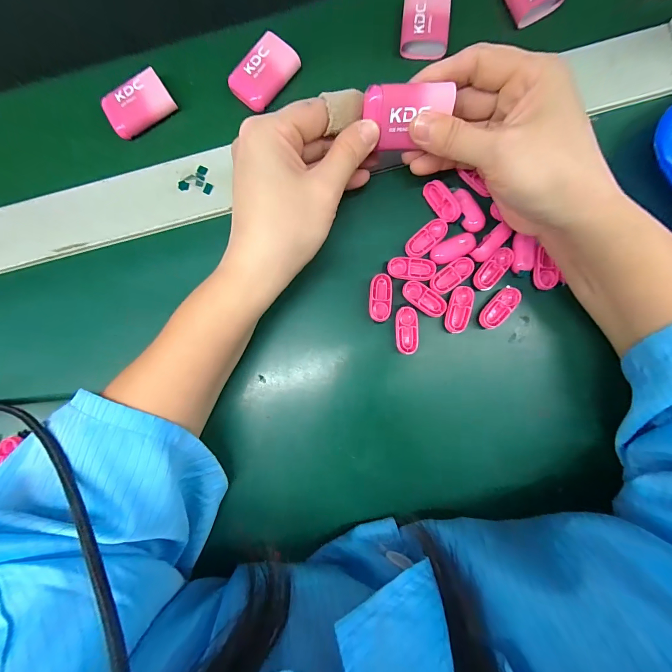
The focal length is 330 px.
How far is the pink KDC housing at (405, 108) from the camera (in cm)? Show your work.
Endpoints: (362, 112), (452, 112)
Physical span ~ 5.3 cm
Span in pixels = 452 - 362 = 90 px
Distance = focal length * physical span / span in pixels = 330 * 5.3 / 90 = 19.4 cm
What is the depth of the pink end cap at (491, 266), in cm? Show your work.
Endpoints: (475, 287), (512, 250)
Physical span ~ 3.8 cm
Span in pixels = sqrt((512 - 475)**2 + (287 - 250)**2) = 52 px
Distance = focal length * physical span / span in pixels = 330 * 3.8 / 52 = 24.1 cm
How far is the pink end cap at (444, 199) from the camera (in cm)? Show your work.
Endpoints: (428, 182), (456, 221)
Physical span ~ 3.4 cm
Span in pixels = sqrt((456 - 428)**2 + (221 - 182)**2) = 48 px
Distance = focal length * physical span / span in pixels = 330 * 3.4 / 48 = 23.4 cm
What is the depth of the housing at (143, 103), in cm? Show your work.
Endpoints: (109, 123), (165, 86)
Physical span ~ 5.2 cm
Span in pixels = sqrt((165 - 109)**2 + (123 - 86)**2) = 67 px
Distance = focal length * physical span / span in pixels = 330 * 5.2 / 67 = 25.6 cm
